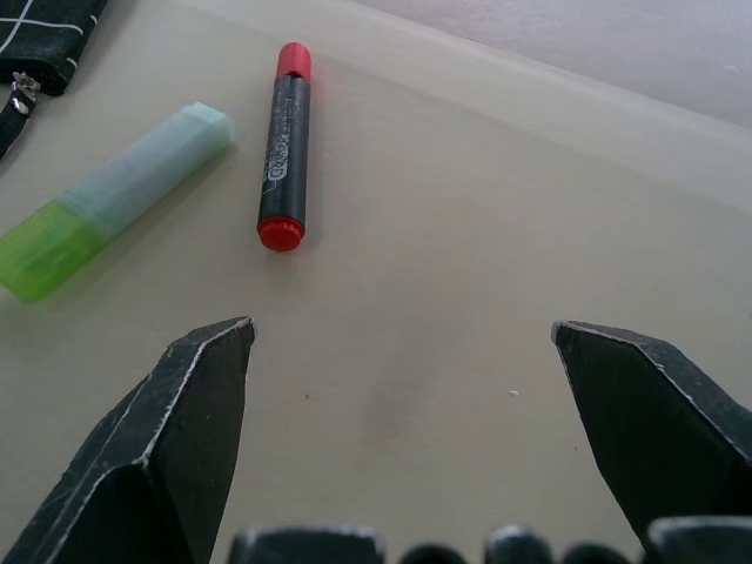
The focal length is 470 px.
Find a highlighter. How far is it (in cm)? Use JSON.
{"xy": [42, 252], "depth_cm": 15.3}
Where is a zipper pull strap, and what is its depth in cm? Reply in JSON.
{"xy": [19, 108], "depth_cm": 19.3}
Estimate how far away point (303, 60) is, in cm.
19.9
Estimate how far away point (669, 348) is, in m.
0.074
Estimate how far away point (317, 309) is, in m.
0.150
